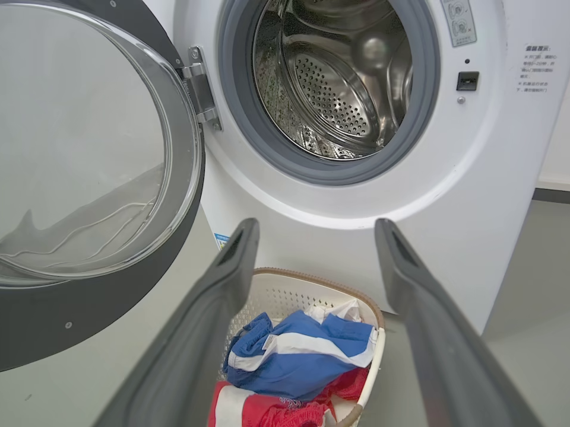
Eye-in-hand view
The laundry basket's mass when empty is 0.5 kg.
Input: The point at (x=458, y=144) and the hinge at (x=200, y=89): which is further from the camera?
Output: The hinge at (x=200, y=89) is the more distant one.
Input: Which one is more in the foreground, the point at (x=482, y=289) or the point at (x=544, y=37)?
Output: The point at (x=544, y=37), by the look of it.
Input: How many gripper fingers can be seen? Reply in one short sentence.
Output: Two gripper fingers can be seen.
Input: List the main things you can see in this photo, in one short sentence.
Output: A front-loading washing machine with its door open, a laundry basket of clothes, and two gripper fingers.
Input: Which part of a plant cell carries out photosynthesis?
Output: The chloroplast
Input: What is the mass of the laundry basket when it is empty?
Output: 0.5 kg
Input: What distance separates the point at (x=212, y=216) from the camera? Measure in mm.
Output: 699 mm from the camera.
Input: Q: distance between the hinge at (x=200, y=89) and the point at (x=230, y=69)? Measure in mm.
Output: roughly 72 mm
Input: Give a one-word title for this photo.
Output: Laundry
